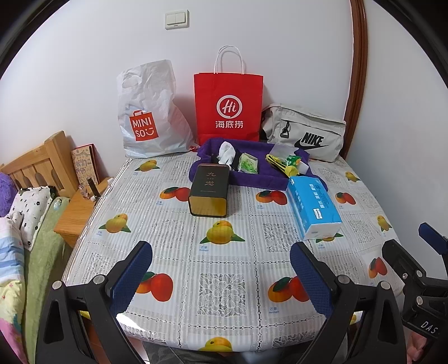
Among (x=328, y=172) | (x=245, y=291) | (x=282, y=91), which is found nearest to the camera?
(x=245, y=291)

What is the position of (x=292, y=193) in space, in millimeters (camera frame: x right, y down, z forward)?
(174, -1, 397)

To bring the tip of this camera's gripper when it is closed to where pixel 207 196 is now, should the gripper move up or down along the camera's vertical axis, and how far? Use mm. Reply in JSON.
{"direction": "up", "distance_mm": 31}

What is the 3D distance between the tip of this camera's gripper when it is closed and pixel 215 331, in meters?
0.189

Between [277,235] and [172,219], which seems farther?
[172,219]

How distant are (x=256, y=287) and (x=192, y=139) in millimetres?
531

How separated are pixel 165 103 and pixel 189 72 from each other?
22.1cm

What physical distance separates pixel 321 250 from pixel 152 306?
0.343 metres

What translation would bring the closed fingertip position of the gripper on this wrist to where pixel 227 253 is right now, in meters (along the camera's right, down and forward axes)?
(0.012, 0.075, 0.181)

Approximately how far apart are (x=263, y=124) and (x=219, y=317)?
62.0 centimetres

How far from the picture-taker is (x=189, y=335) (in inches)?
7.68

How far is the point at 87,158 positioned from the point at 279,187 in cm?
87.8

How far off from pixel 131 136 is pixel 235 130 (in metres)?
0.364

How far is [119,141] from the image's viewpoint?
0.683 m

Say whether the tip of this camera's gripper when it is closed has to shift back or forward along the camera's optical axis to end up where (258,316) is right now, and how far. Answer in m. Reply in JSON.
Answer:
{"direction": "forward", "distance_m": 0.091}

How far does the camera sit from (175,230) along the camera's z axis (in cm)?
35.3

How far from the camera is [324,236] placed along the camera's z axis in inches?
12.86

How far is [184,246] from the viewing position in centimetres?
31.8

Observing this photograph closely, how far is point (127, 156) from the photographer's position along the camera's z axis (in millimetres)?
571

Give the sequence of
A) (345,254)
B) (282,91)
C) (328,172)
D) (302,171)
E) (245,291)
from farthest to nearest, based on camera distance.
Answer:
(282,91) → (328,172) → (302,171) → (345,254) → (245,291)

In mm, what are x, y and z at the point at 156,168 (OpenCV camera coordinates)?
(-204, -83, 516)

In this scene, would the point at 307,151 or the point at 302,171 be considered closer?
the point at 302,171

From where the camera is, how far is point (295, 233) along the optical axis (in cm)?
34.6

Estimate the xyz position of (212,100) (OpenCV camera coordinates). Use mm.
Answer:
(-29, -311, 506)

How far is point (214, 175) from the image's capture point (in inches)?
15.29

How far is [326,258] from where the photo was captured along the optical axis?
0.291 meters

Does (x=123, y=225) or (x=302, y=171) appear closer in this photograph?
(x=123, y=225)
